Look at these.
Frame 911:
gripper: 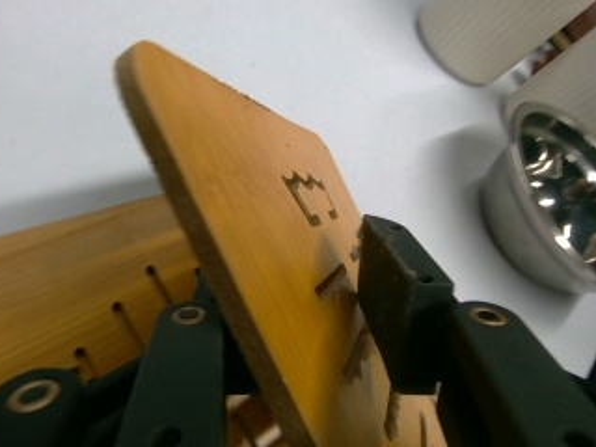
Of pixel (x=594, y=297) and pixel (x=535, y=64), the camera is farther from pixel (x=535, y=64).
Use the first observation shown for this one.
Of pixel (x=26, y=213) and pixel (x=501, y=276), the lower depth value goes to pixel (x=26, y=213).
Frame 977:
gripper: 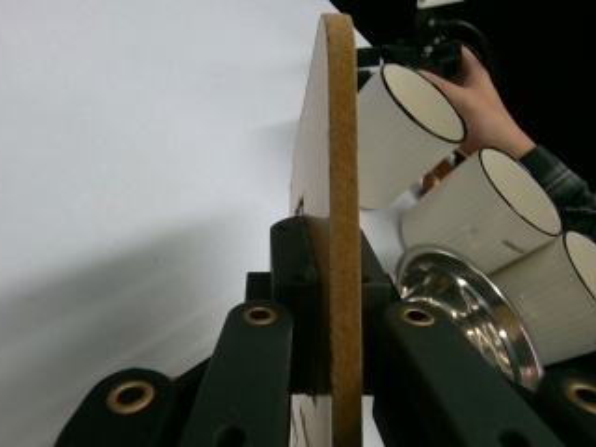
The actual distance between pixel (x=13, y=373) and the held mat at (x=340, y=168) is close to 179 mm.
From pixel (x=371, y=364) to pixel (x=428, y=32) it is 423 mm.
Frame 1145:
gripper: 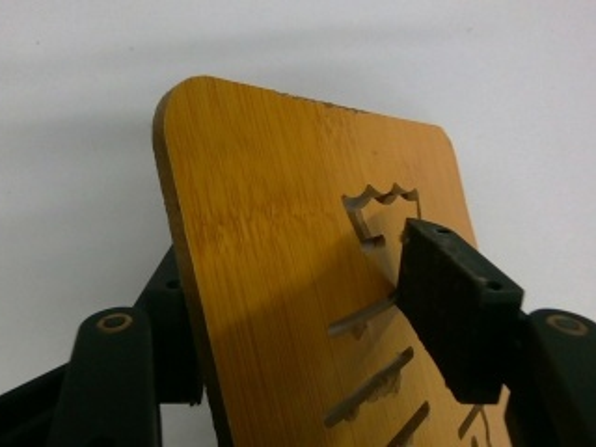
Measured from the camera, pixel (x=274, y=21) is 170 mm away.
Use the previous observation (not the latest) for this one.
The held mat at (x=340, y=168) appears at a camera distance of 70 mm.
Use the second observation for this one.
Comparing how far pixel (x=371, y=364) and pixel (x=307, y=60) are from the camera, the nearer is pixel (x=371, y=364).
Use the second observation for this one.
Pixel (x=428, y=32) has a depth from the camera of 416 mm.
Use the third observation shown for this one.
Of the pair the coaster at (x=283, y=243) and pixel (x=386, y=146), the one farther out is pixel (x=386, y=146).
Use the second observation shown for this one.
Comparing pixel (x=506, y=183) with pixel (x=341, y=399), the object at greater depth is pixel (x=506, y=183).
